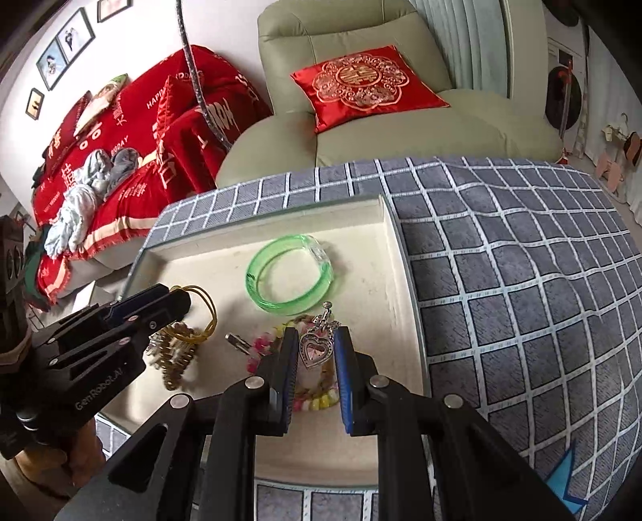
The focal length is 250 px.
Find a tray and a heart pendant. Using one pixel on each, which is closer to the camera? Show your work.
Tray: pixel (371, 293), depth ≈ 18.5 cm
Heart pendant: pixel (315, 350), depth ≈ 12.9 cm
Depths: 12.9 < 18.5
Closer to the camera: heart pendant
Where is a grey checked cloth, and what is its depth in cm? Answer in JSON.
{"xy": [525, 261], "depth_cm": 15.8}
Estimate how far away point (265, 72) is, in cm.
78.0
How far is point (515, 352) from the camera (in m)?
0.126
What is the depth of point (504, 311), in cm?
14.5
